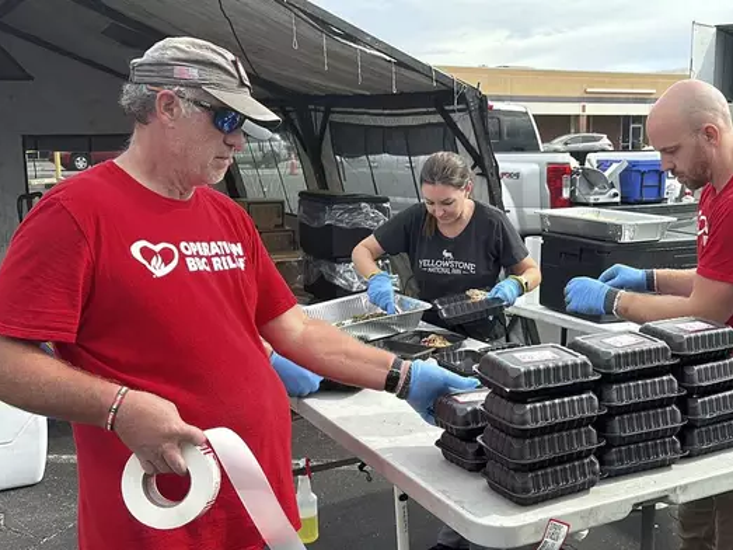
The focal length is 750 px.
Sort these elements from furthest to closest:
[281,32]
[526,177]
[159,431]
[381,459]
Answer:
[526,177], [281,32], [381,459], [159,431]

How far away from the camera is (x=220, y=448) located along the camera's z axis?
1503mm

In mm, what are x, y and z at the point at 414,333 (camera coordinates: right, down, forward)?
(206, 251, 3215)

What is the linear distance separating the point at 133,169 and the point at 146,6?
4.31 metres

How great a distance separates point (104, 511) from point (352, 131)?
6.48 metres

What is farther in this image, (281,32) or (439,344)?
(281,32)

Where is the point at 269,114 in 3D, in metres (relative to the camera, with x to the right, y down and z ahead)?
(-0.22, -0.37, 1.75)

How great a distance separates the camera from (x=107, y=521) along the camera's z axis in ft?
5.32

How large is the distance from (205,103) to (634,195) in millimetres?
8699

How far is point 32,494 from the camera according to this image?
14.2 ft

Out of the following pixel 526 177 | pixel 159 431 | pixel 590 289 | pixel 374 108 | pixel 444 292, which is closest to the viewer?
pixel 159 431

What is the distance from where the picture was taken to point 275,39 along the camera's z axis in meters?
5.61

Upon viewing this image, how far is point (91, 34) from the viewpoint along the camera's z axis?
7396 millimetres

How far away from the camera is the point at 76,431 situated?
1658mm

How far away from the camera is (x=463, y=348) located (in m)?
2.88

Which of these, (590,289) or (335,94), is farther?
(335,94)

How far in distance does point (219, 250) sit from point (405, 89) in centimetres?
476

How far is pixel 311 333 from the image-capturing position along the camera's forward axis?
2.08 meters

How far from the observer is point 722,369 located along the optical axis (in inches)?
76.1

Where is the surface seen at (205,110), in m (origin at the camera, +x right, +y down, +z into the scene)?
(-0.34, -0.35, 1.61)

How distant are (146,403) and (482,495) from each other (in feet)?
2.67

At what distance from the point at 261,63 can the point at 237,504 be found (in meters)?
5.85

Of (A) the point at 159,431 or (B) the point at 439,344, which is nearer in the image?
(A) the point at 159,431
